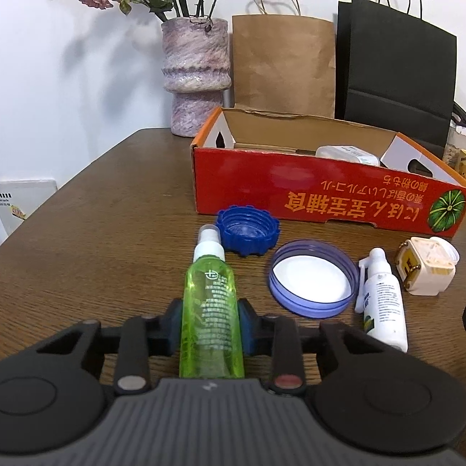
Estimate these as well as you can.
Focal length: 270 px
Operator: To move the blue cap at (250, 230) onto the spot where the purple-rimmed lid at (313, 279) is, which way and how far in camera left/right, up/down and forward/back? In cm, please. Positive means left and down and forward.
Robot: (-4.5, +3.7, -3.1)
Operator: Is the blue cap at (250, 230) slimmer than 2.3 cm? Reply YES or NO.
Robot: NO
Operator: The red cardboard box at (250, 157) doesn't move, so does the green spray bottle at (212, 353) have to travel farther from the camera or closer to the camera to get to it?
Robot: farther
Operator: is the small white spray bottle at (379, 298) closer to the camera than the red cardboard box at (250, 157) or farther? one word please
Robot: closer
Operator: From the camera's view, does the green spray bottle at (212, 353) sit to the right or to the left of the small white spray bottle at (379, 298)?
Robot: left
